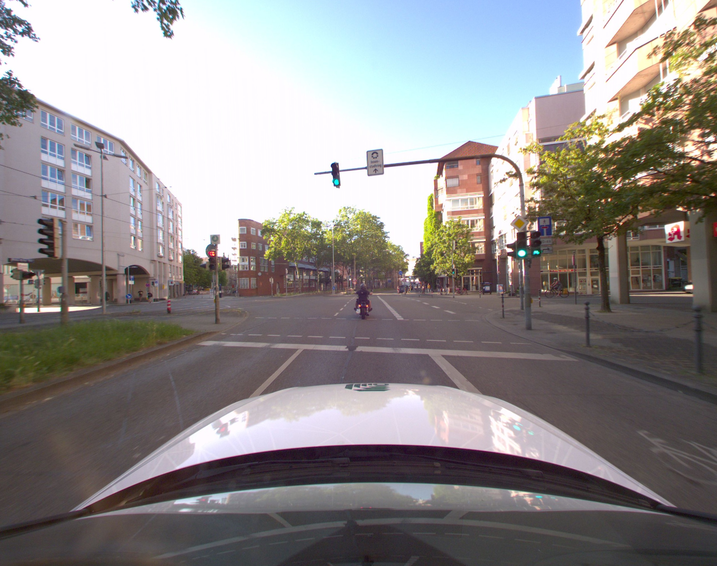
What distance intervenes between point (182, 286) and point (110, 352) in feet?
209

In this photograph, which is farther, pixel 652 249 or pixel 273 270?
pixel 273 270

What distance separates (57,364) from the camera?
460cm

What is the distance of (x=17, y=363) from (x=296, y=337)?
16.6 feet

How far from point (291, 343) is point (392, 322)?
4860mm

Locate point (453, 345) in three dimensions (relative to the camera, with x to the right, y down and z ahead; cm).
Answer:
(223, 156, 664)

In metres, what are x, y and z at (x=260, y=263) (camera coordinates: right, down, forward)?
(-25.01, -4.20, 65.28)

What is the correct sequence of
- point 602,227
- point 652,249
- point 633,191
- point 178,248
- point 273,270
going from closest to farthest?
1. point 633,191
2. point 602,227
3. point 652,249
4. point 178,248
5. point 273,270

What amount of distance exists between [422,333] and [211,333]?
6726 millimetres

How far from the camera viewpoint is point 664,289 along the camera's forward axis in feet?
95.9

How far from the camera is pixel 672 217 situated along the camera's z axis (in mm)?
14702

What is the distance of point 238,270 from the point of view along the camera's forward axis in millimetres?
60833

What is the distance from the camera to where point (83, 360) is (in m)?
4.87

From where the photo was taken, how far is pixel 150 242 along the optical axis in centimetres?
4268

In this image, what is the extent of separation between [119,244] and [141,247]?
7061mm

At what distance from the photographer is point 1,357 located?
4.12 meters

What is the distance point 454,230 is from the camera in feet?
123

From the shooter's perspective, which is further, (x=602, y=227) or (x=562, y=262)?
(x=562, y=262)

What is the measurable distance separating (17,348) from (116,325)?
6.19 feet

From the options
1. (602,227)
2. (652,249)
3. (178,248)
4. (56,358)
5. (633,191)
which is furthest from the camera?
(178,248)

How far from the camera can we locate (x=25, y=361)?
4263mm

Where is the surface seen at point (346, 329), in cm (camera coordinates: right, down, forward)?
(-59, 163, 913)

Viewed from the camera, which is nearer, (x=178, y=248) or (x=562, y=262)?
(x=562, y=262)
